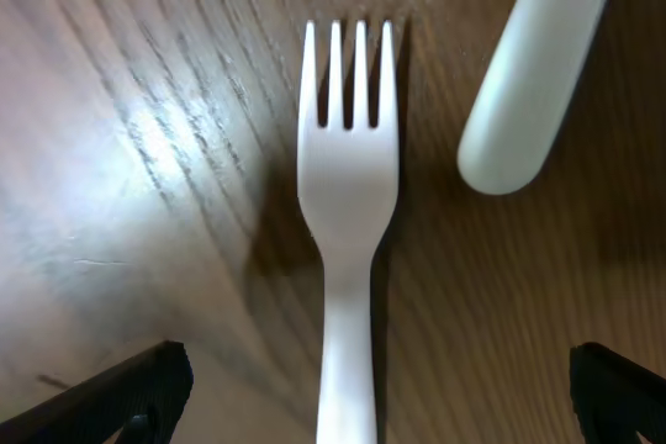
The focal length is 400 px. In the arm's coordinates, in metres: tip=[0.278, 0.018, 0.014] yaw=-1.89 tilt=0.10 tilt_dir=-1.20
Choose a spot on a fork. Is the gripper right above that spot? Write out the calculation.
Fork: pixel (344, 196)
Where the gripper would land: (363, 306)
Offset right in the picture ≈ -0.005 m
Offset up in the picture ≈ 0.033 m
Picture right, in the arm's axes = (cos(yaw), sin(yaw)) = (cos(-1.89), sin(-1.89)) = (-0.314, -0.949)
Picture up, in the arm's axes = (-sin(yaw), cos(yaw)) = (0.949, -0.314)
Move = offset right × picture right + offset up × picture up = -0.005 × (-0.314, -0.949) + 0.033 × (0.949, -0.314) = (0.033, -0.006) m
Target = tip + move = (0.278, 0.018) + (0.033, -0.006) = (0.311, 0.012) m
Distance to move = √(0.033² + (-0.006)²) = 0.034 m
Lined up (within 0.02 m)? 0.034 ≥ 0.02, so no
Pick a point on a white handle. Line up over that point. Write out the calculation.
White handle: pixel (526, 100)
Where the gripper would land: (363, 306)
Offset right in the picture ≈ 0.041 m
Offset up in the picture ≈ 0.058 m
Picture right, in the arm's axes = (cos(yaw), sin(yaw)) = (cos(-1.89), sin(-1.89)) = (-0.314, -0.949)
Picture up, in the arm's axes = (-sin(yaw), cos(yaw)) = (0.949, -0.314)
Move = offset right × picture right + offset up × picture up = 0.041 × (-0.314, -0.949) + 0.058 × (0.949, -0.314) = (0.042, -0.057) m
Target = tip + move = (0.278, 0.018) + (0.042, -0.057) = (0.320, -0.039) m
Distance to move = √(0.042² + (-0.057)²) = 0.071 m
Already lined up (within 0.02 m)? 0.071 ≥ 0.02, so no
